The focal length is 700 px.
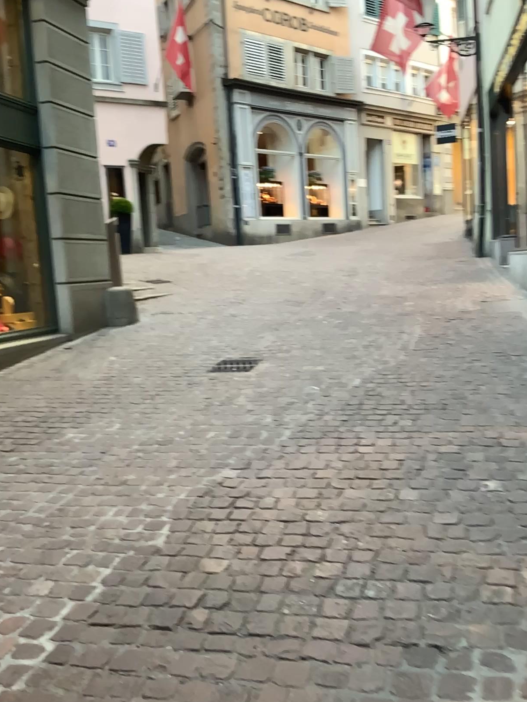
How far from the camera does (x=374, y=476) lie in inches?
125

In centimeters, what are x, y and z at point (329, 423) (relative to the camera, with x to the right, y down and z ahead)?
(37, 41, 398)

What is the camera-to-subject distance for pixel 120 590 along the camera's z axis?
7.99 ft

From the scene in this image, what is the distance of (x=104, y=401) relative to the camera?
4.92 meters

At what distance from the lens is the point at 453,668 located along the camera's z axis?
186cm

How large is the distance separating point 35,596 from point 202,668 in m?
0.77

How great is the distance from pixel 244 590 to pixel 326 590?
0.27 m

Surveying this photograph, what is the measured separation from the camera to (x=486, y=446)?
336 cm

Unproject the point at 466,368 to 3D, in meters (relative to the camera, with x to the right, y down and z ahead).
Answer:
(1.39, 0.12, 4.80)

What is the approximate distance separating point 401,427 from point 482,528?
124 cm

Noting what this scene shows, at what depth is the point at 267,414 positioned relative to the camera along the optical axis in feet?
14.0

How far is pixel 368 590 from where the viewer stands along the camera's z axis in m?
2.26

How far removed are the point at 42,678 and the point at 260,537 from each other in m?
0.93

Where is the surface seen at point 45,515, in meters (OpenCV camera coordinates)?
(-0.96, 0.72, 3.13)

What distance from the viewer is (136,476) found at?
137 inches

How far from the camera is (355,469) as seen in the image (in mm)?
3267
